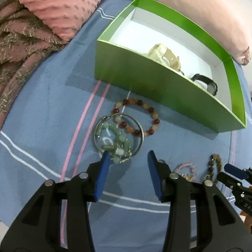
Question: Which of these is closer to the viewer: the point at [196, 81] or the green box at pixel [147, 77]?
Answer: green box at pixel [147, 77]

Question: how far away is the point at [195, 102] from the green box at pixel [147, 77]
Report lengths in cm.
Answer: 7.4

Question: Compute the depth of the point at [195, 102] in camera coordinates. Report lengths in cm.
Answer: 13.8

